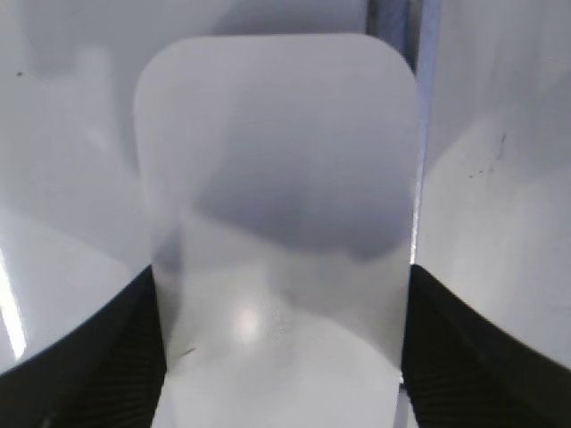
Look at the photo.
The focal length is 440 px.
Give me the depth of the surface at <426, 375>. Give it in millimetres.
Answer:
Roughly 95 millimetres
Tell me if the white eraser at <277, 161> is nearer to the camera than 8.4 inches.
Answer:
Yes
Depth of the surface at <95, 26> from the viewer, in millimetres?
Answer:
Roughly 119 millimetres
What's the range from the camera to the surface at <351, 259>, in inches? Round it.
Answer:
Roughly 4 inches
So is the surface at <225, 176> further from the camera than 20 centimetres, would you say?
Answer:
No
